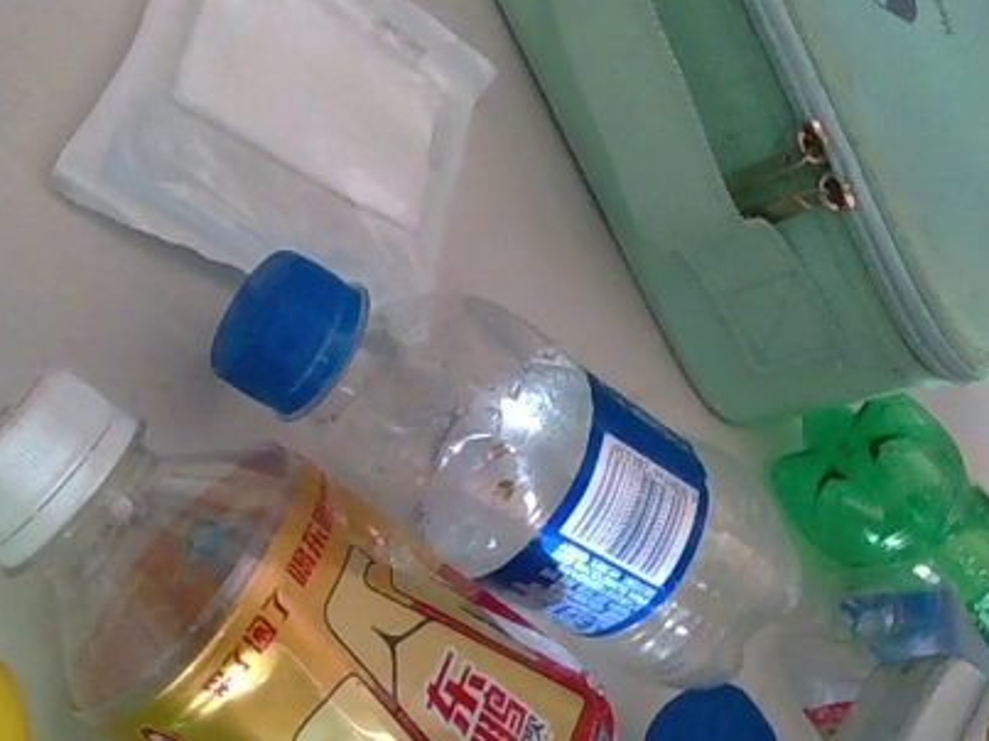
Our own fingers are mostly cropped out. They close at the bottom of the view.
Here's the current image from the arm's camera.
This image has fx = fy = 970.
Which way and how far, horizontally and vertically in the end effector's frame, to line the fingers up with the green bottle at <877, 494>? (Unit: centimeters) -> Right: 12.7 centimeters / down: 11.3 centimeters
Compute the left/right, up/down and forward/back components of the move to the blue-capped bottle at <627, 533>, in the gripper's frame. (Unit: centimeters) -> Right: 2.8 centimeters / down: 5.7 centimeters / forward: 10.5 centimeters
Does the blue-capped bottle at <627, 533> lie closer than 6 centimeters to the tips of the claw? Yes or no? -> No
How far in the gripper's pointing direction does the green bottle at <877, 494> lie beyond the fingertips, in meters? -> 0.201 meters
